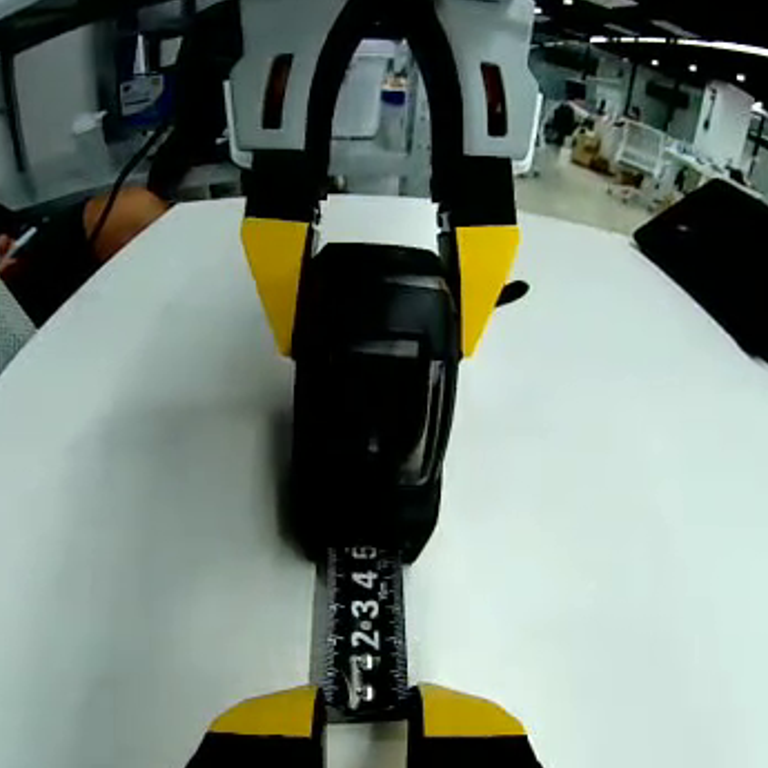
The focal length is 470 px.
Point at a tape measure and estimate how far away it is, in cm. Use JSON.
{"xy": [366, 633], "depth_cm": 12.8}
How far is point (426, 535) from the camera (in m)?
0.146
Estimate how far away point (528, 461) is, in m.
0.193
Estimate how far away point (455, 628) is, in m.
0.142
